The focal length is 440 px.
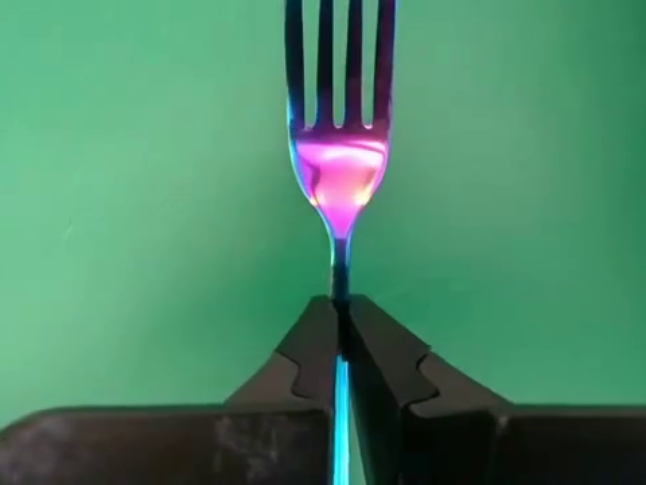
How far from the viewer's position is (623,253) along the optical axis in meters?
0.144

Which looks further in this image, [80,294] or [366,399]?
[80,294]

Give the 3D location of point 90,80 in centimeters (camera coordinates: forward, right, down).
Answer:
(13.4, -7.3, -5.1)

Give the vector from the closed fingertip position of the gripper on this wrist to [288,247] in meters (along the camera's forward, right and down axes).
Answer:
(0.030, -0.016, -0.019)

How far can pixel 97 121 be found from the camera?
13.4cm

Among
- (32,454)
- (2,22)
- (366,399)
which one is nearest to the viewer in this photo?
(32,454)

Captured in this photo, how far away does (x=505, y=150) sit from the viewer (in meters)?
0.140

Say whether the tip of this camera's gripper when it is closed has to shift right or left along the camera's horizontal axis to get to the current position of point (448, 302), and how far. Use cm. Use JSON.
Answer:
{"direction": "right", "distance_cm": 3.6}

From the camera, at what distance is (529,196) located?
14.1cm

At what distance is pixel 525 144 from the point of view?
0.140m

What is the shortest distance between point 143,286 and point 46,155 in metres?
0.052

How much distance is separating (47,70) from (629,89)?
0.599ft

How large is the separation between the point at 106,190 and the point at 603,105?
15.9cm

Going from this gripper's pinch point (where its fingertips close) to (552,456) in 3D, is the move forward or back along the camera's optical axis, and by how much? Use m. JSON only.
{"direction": "back", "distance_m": 0.073}

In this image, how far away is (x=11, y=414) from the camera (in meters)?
0.139

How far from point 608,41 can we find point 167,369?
174 millimetres

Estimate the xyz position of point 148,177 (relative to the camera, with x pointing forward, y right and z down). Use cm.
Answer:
(13.6, -5.6, -2.1)

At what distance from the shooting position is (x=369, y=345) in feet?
0.262

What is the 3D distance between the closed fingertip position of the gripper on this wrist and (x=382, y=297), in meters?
0.035

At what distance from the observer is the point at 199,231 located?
138mm

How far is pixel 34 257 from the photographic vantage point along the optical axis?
0.448ft

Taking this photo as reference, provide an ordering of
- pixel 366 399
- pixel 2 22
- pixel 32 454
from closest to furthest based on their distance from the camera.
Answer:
1. pixel 32 454
2. pixel 366 399
3. pixel 2 22

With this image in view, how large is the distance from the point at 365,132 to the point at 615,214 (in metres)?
0.094

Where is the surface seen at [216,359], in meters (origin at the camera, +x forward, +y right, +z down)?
(0.141, -0.035, 0.038)

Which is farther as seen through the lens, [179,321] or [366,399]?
[179,321]

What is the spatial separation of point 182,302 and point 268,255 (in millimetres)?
32

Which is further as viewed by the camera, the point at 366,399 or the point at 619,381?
the point at 619,381
